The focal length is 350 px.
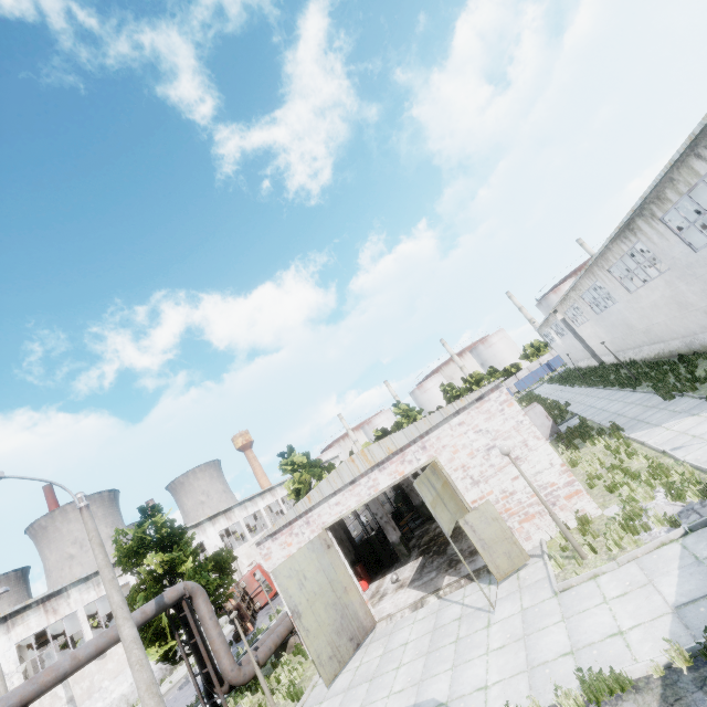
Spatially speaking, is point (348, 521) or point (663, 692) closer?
point (663, 692)

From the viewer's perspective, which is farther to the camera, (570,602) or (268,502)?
(268,502)

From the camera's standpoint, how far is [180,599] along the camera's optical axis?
13.8 m

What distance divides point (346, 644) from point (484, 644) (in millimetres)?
5827

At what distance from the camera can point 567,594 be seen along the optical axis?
8.64m

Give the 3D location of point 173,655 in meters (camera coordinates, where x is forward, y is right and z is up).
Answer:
(14.45, -7.34, -12.35)

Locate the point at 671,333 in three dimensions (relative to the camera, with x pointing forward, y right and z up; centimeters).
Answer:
(2156, 1937, 125)

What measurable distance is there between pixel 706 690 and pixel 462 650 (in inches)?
216

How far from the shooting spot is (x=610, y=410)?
21203 mm

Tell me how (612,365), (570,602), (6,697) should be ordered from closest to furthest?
(570,602)
(6,697)
(612,365)

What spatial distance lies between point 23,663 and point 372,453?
93.9 ft

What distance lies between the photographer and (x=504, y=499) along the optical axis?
12.2 metres

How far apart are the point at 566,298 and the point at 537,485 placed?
1118 inches

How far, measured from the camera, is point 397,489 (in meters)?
30.7

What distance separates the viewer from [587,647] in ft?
22.6

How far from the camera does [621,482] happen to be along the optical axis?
39.8 feet

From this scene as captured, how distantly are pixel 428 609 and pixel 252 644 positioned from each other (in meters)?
15.7

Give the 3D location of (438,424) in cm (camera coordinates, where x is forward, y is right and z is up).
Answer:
(1316, 315, -265)

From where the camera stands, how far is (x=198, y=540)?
37.0 meters

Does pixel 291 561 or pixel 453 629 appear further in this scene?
pixel 291 561

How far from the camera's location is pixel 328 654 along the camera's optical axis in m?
11.9

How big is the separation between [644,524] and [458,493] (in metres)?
5.23

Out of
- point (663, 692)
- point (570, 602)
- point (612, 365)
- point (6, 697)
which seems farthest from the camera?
point (612, 365)
